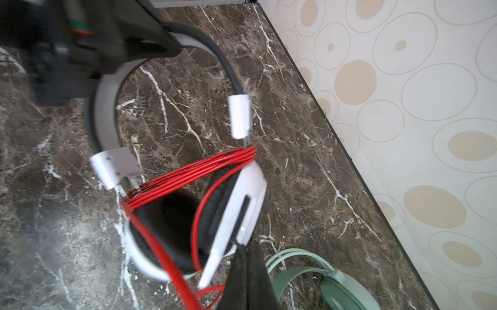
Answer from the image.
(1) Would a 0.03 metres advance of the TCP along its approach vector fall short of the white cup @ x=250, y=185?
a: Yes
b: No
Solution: a
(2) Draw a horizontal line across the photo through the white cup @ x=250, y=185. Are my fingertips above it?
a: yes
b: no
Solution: b
